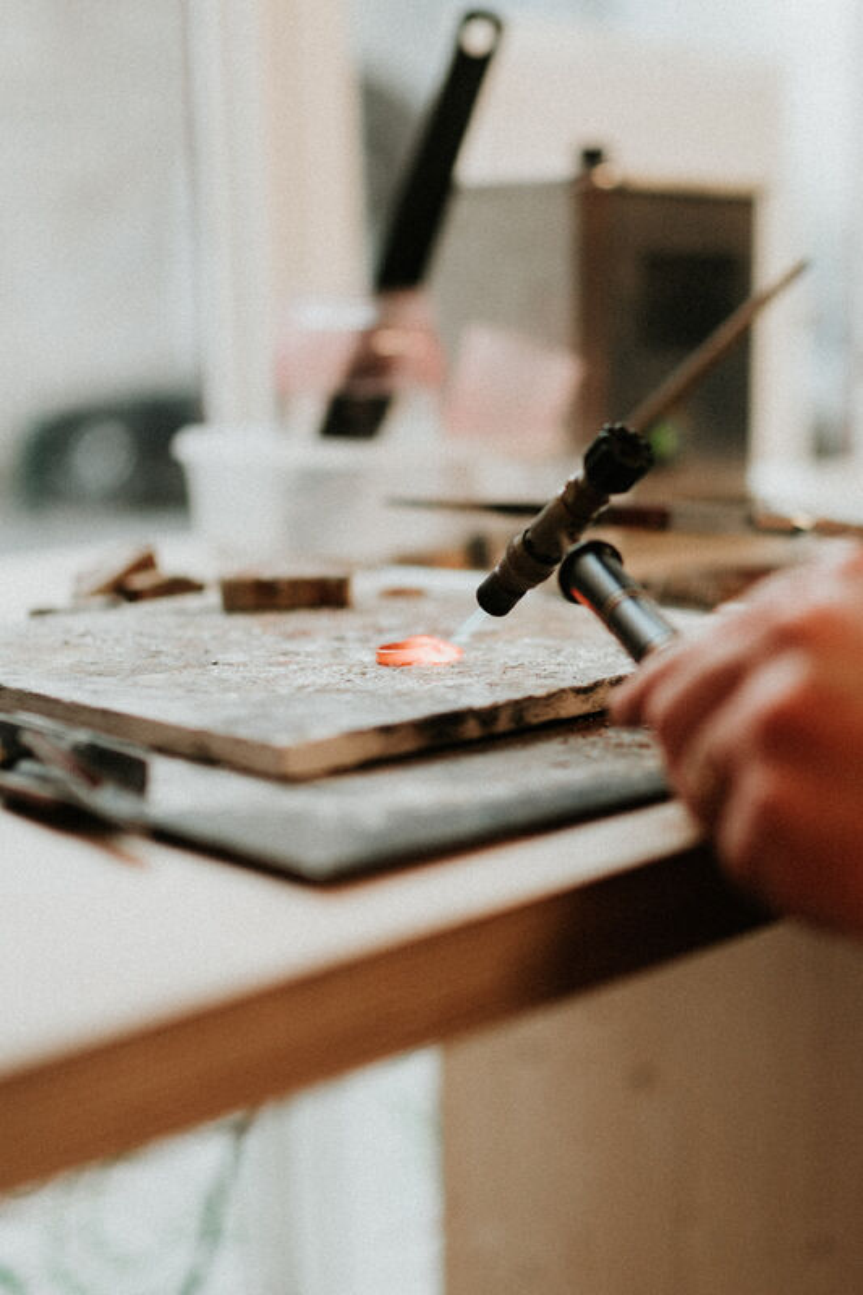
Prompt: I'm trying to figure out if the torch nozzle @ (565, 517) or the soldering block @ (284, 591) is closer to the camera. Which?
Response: the torch nozzle

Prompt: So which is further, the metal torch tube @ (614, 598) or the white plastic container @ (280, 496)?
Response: the white plastic container

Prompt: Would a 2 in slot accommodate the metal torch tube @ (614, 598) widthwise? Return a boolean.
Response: true

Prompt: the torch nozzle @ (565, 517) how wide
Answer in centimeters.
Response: approx. 1.7 cm

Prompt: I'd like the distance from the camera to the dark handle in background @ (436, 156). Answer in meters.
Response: approx. 1.220 m

